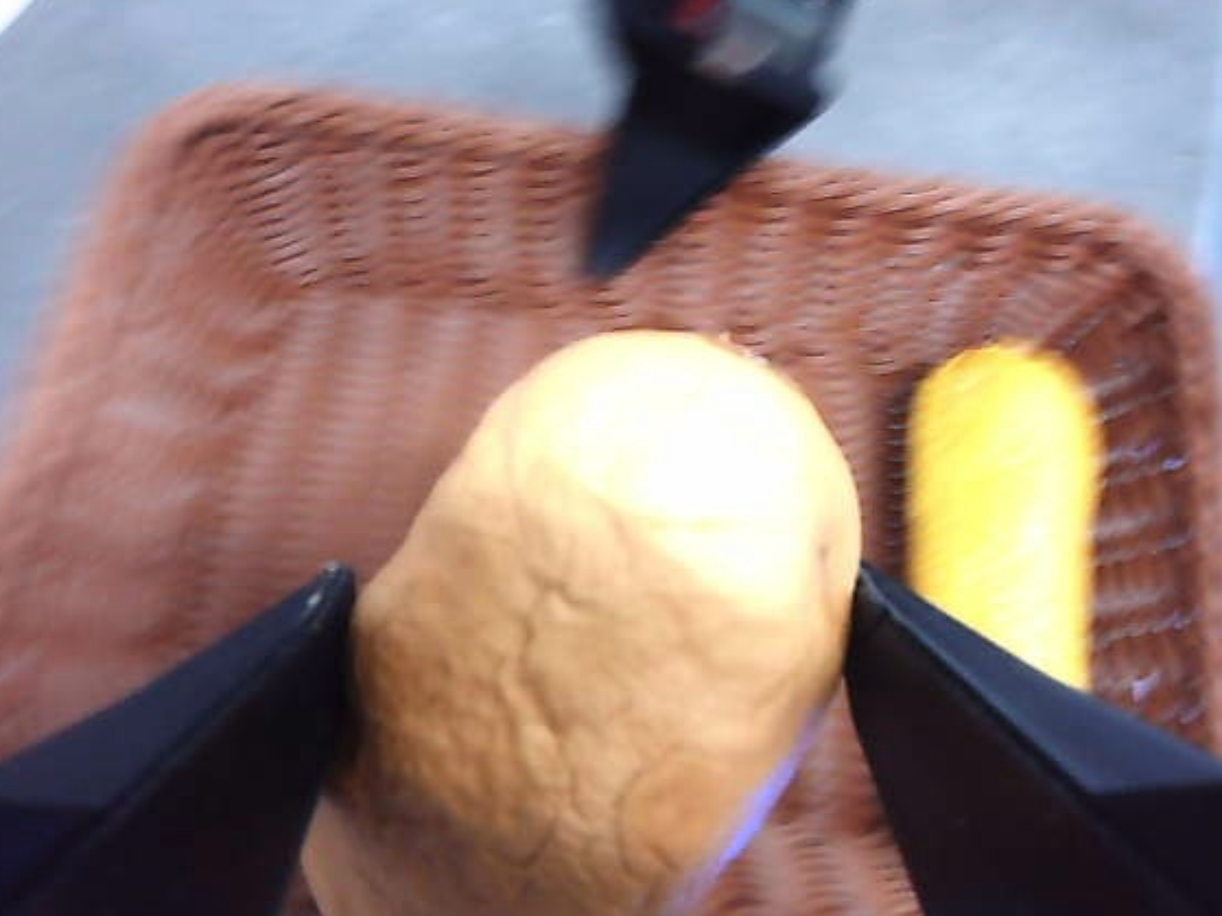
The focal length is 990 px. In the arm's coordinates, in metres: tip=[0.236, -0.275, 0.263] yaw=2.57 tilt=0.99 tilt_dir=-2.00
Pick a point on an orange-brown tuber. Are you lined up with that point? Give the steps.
Orange-brown tuber: pixel (613, 611)
Going straight down, the gripper lands at: (595, 595)
Gap right in the picture: about 0.007 m
Gap up in the picture: about -0.011 m
Picture right, in the arm's axes = (cos(yaw), sin(yaw)) = (cos(2.57), sin(2.57)) = (-0.841, 0.541)
Picture up, in the arm's axes = (-sin(yaw), cos(yaw)) = (-0.541, -0.841)
Move = gap right * picture right + gap up * picture up = 0.007 * (-0.841, 0.541) + (-0.011) * (-0.541, -0.841) = (0.000, 0.013) m
New position = tip + move = (0.236, -0.275) + (0.000, 0.013) = (0.236, -0.262) m
Distance to move = sqrt(0.000^2 + 0.013^2) = 0.013 m
Lined up (within 0.02 m)? 0.013 < 0.02, so yes
